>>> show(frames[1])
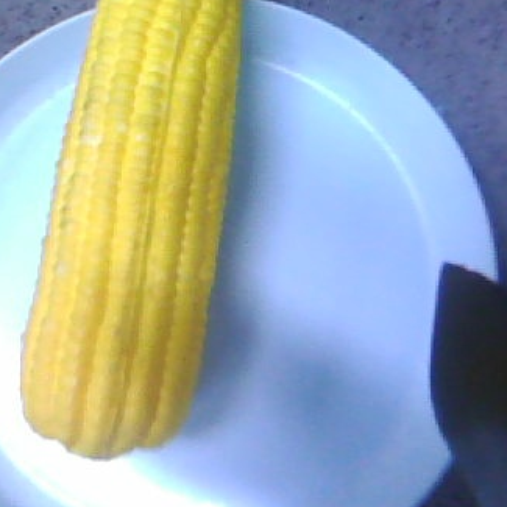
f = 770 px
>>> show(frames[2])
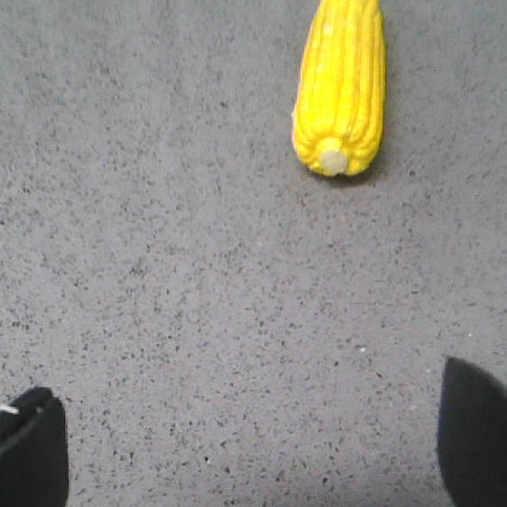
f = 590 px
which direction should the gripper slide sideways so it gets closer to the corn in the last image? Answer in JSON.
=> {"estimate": "right"}
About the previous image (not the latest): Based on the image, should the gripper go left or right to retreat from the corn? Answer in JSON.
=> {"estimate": "right"}
